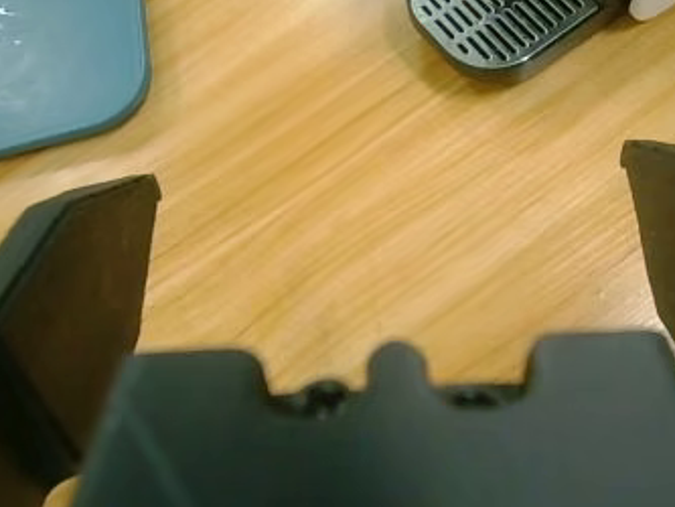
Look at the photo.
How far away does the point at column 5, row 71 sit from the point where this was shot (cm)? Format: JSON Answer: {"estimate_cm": 37.6}
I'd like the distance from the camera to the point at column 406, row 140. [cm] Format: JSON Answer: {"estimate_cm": 31.3}
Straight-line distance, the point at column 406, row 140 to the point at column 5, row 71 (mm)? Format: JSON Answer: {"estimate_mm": 249}
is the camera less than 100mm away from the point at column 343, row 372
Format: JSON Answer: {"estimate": false}
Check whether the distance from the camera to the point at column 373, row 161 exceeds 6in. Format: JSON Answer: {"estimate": true}
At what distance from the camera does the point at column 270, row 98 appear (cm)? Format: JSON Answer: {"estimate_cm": 33.7}
